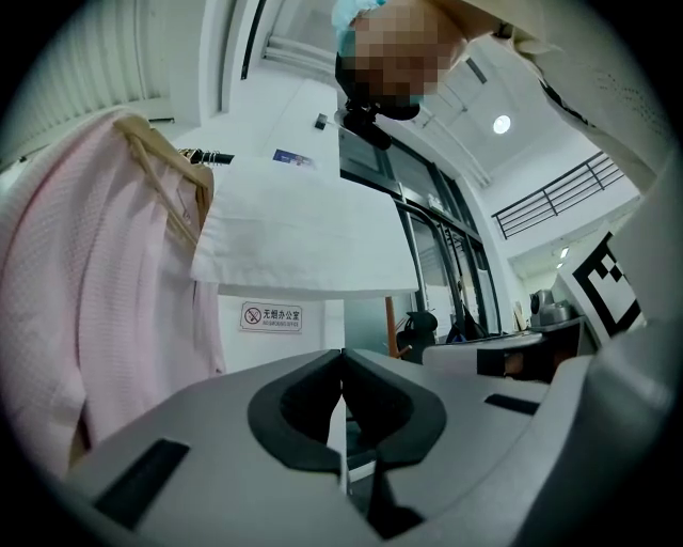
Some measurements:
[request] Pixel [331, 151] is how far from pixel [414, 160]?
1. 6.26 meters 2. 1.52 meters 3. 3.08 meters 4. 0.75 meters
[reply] 3
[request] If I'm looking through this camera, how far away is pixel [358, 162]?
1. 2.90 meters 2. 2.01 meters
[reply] 2
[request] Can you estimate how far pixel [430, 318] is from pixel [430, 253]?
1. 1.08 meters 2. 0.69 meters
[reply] 1
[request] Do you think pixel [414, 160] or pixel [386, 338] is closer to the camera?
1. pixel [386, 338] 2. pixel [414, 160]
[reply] 1
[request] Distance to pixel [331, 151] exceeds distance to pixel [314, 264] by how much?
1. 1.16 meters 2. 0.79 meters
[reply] 2
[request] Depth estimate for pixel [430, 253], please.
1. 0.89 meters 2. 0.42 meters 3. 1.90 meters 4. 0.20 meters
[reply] 3
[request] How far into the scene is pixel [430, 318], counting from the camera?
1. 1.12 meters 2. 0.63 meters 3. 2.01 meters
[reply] 1
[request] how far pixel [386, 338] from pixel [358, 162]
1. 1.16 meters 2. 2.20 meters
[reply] 2
